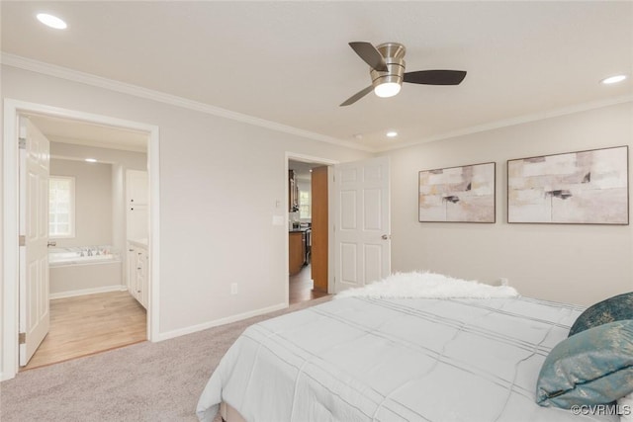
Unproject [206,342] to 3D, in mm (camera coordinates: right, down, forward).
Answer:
(-1050, 1252, 2797)

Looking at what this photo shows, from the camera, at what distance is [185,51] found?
2.10 m

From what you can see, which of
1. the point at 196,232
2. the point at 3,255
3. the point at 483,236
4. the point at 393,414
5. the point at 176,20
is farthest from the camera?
the point at 483,236

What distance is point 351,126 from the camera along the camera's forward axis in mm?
3881

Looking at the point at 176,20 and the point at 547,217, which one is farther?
the point at 547,217

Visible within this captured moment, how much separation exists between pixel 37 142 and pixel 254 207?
2.06 metres

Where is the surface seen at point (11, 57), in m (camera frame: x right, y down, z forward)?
(-2.23, -1.12, 2.15)

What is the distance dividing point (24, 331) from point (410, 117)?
13.7 ft

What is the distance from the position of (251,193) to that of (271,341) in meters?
2.35

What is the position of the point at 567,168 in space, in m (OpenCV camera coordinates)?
(2.67, -0.45, 3.12)

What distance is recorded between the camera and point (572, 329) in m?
1.32

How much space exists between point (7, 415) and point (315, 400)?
2069 mm

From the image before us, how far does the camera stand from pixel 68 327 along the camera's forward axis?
3264 millimetres

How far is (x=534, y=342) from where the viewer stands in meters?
1.34

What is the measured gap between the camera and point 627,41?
1.96 meters

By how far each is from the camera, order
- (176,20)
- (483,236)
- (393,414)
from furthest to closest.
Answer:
(483,236), (176,20), (393,414)

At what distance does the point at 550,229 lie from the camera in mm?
3254

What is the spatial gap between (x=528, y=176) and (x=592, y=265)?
43.2 inches

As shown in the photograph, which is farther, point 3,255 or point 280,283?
point 280,283

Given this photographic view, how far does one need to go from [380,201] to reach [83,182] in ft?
18.1

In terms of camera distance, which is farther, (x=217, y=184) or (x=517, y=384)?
(x=217, y=184)

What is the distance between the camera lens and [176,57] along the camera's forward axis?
2182 millimetres

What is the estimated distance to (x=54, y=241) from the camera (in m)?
5.18
